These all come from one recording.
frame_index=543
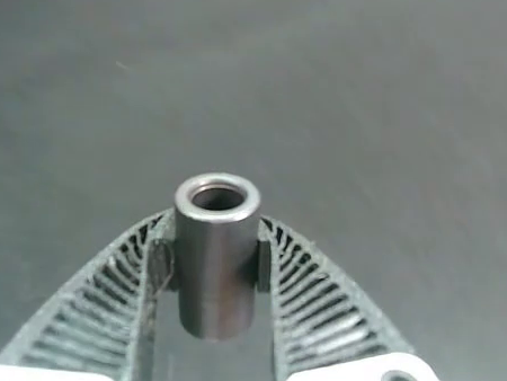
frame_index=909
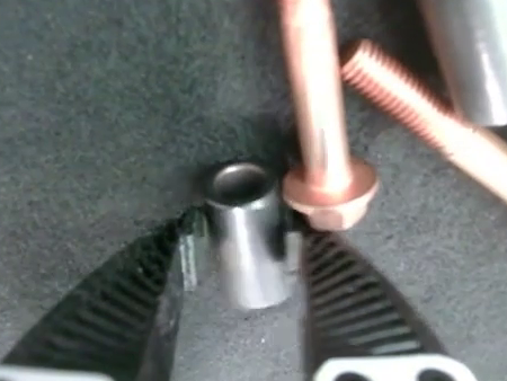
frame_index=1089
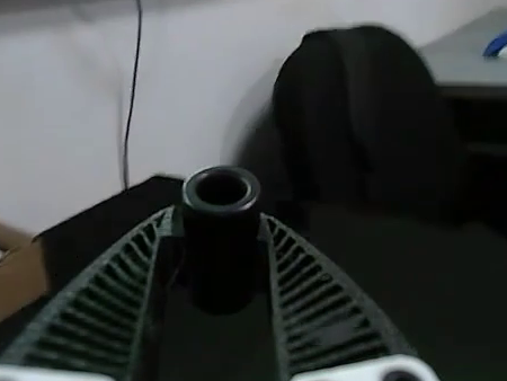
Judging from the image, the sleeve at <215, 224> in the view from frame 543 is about 4cm long.
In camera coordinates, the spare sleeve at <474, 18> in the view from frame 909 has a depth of 8cm.
